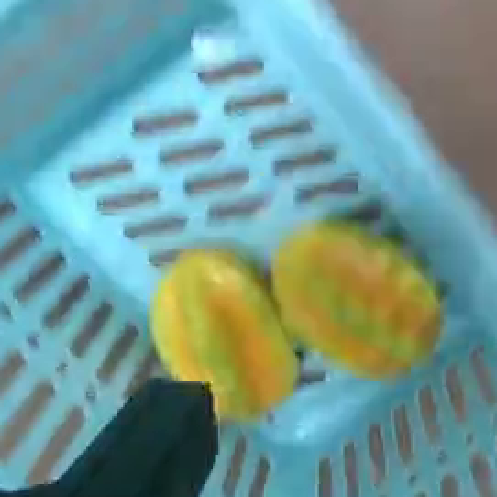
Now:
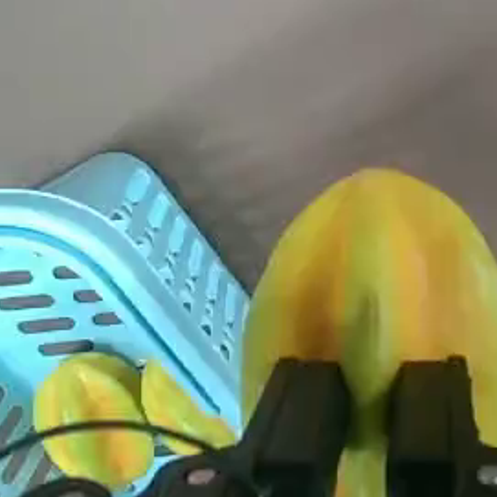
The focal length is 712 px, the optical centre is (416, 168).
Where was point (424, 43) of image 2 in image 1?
out of view
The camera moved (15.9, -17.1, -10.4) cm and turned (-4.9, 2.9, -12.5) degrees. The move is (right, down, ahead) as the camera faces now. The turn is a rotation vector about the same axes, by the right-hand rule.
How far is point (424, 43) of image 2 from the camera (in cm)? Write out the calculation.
Same point in image 1: out of view, so can't triangulate
Depth by eye: about 45.5 cm
